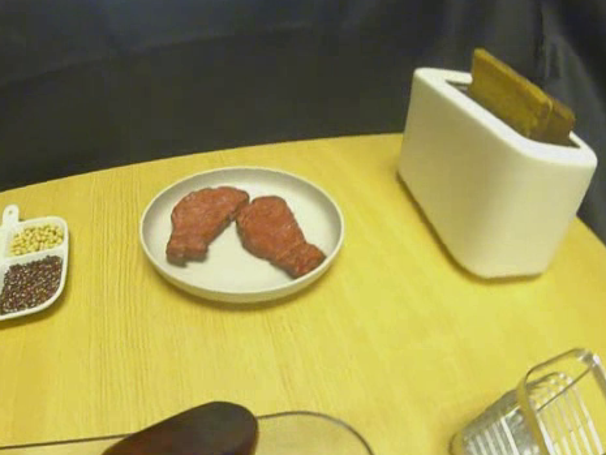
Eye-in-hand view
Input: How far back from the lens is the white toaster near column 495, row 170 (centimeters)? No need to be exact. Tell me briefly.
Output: Maybe 33 centimeters.
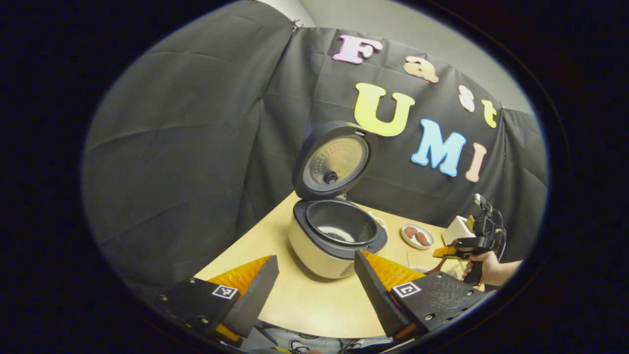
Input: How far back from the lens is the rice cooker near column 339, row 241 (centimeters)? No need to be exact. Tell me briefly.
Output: Maybe 33 centimeters.
